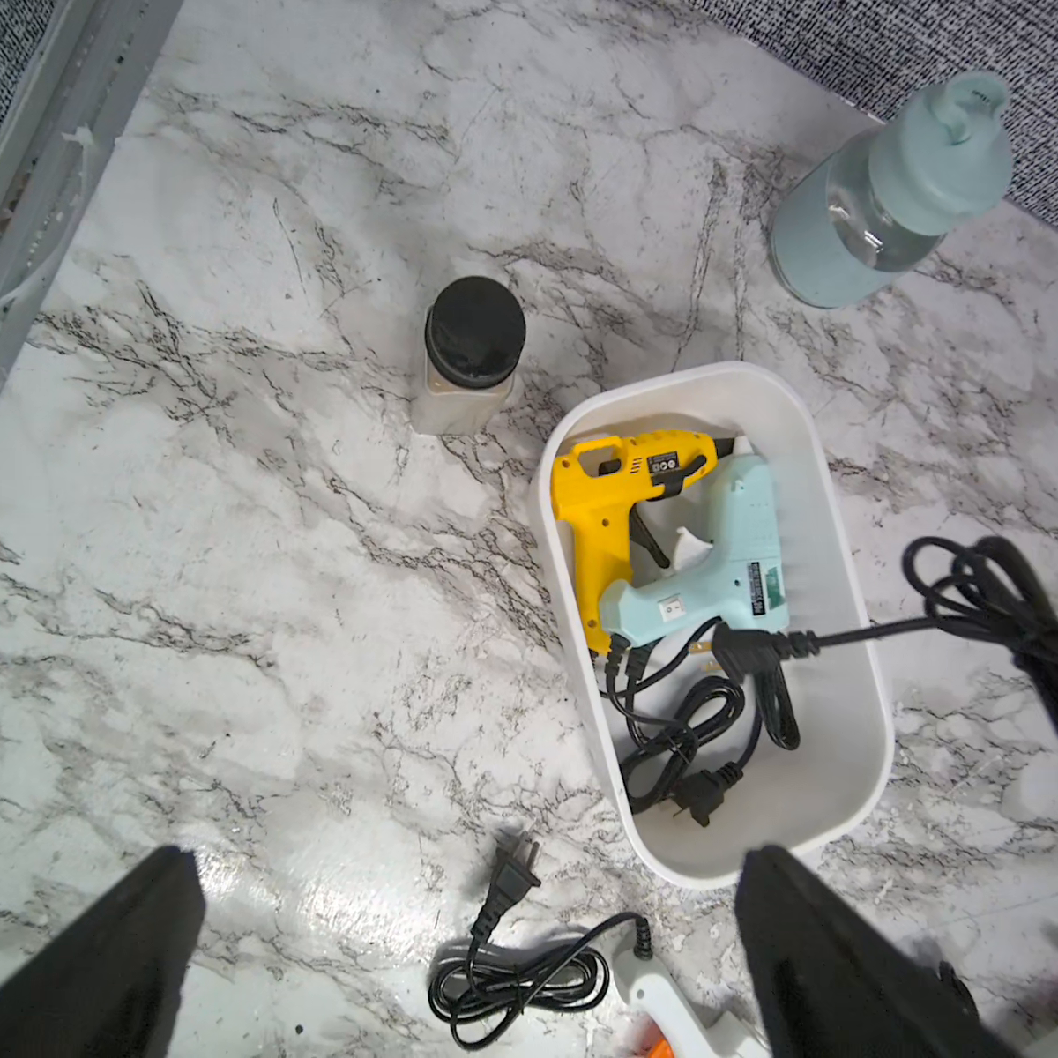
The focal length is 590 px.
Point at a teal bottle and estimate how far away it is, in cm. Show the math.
Pixel: (894, 191)
Opposite edges: (857, 134), (938, 243)
Size in pixels = √((938 − 857)² + (243 − 134)²) = 136 px
Real size ≈ 7.2 cm
Depth = focal length × real size ÷ size in pixels = 590 × 7.2 ÷ 136 = 31.2 cm
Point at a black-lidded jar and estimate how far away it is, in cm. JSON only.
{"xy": [473, 350], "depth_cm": 24.9}
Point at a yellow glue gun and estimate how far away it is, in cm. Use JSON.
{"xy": [609, 495], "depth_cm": 33.0}
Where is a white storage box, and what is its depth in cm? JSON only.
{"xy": [794, 815], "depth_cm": 33.8}
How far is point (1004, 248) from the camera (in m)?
0.423
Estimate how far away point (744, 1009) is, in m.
0.369
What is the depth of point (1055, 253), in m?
0.429
